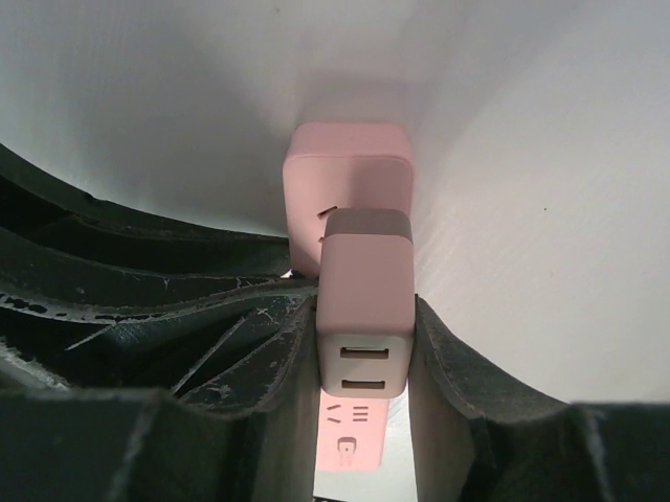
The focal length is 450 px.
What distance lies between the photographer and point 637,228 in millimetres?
188

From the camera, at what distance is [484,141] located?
0.165 m

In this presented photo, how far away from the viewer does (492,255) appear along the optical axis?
20.2 centimetres

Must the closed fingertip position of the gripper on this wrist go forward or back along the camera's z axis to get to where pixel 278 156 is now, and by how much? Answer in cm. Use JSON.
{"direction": "forward", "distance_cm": 2.5}

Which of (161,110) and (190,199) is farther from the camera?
(190,199)

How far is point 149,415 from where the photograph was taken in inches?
1.34

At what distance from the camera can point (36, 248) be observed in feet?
0.352

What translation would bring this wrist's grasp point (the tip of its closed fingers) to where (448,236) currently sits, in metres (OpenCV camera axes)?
(0.040, -0.023, 0.048)

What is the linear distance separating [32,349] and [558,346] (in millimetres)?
241

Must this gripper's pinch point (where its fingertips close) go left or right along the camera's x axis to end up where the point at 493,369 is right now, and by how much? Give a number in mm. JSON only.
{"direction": "right", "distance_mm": 20}

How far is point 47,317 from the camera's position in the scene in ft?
0.336

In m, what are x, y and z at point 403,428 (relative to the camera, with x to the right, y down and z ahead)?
(0.048, 0.124, 0.312)

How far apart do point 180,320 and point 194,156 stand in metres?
0.071

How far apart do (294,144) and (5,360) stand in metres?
0.096

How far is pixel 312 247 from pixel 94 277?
0.071 metres

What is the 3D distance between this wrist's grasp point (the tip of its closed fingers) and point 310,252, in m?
0.030

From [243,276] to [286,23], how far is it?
0.087 meters

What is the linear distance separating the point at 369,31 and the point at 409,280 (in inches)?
3.22

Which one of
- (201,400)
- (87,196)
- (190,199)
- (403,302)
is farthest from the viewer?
(190,199)

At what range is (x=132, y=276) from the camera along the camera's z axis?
12.6 centimetres

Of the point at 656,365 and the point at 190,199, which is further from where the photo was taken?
the point at 656,365

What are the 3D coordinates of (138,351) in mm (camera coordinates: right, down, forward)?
(-55, 29, 132)

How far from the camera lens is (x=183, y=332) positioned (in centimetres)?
13.8

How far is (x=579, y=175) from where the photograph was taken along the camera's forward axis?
173 mm

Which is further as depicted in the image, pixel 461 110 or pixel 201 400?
pixel 461 110

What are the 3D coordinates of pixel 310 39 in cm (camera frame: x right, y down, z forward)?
(-0.8, -6.8, 14.5)

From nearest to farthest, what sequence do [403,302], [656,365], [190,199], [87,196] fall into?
[403,302], [87,196], [190,199], [656,365]
